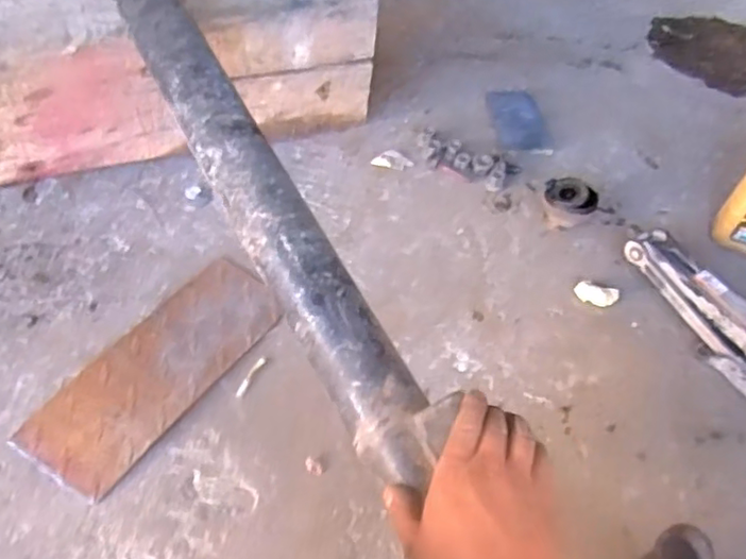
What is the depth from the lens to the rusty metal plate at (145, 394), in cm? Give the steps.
Edges: (51, 472), (253, 272)
Real size across the view ~ 31.0 cm
Size in the image = sqrt((253 - 51)**2 + (472 - 272)**2) = 284 px
Focal length ~ 680 px
Distance = focal length * real size / size in the image = 680 * 31.0 / 284 = 74.2 cm
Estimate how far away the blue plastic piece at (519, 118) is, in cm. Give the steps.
Edges: (486, 92), (552, 153)
Real size across the view ~ 13.6 cm
Size in the image = sqrt((552 - 486)**2 + (153 - 92)**2) = 90 px
Distance = focal length * real size / size in the image = 680 * 13.6 / 90 = 102.8 cm
